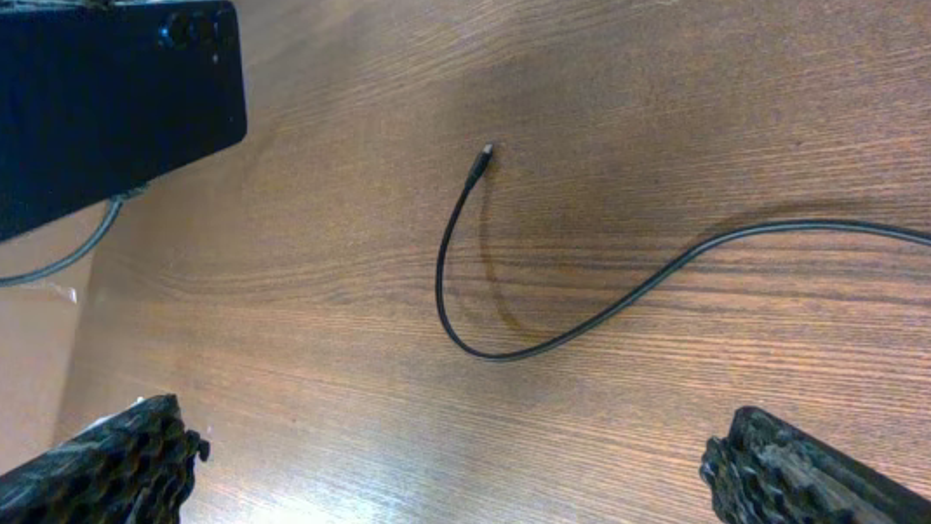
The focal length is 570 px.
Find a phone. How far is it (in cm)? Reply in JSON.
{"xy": [72, 100], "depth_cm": 20.9}
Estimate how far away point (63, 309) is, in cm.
83.6
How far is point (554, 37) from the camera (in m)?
0.367
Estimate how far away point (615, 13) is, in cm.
33.9
